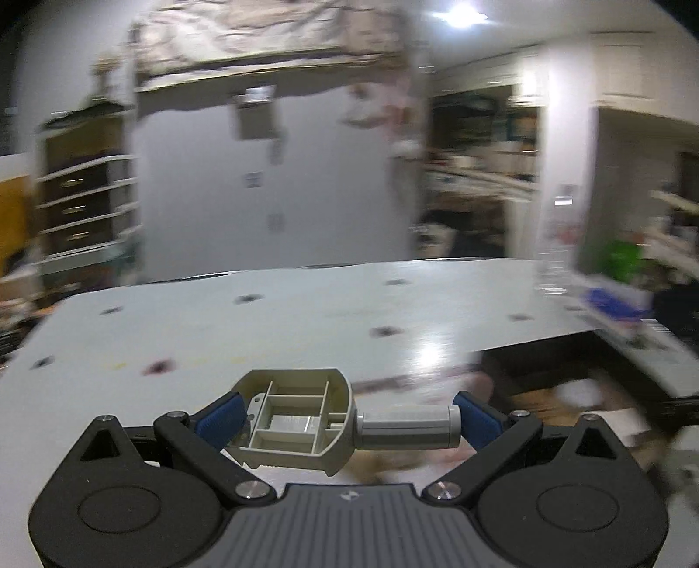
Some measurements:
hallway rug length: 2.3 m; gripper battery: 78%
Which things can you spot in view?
Gripper, divided tray, white table, open dark box, clear bottle, drawers, shelves

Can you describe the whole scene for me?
A black gripper in the foreground holds a pale, divided tray with a handle-like end over a white table with scattered dark spots. An open dark box with things inside sits on the right side of the table, near a clear bottle. The blurry background has a pale wall, a set of dark drawers on the left and cluttered shelves on the right.

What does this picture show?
A black gripper with blue pads holds a pale divided tray above a white table in a cluttered room.

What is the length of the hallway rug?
2.3 m

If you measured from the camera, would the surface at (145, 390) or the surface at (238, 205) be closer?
The surface at (145, 390).

